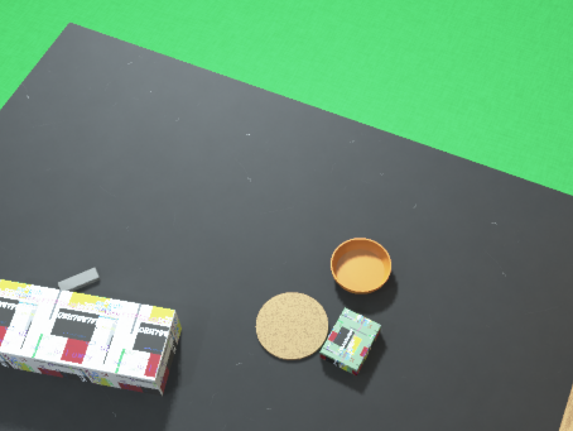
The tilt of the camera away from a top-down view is 31 degrees.
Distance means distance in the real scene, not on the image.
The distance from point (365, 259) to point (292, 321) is 0.139 m.
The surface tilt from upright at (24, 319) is 90 degrees.
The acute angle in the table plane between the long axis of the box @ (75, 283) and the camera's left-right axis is 25 degrees.
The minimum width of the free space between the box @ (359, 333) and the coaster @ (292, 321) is 0.005 m.
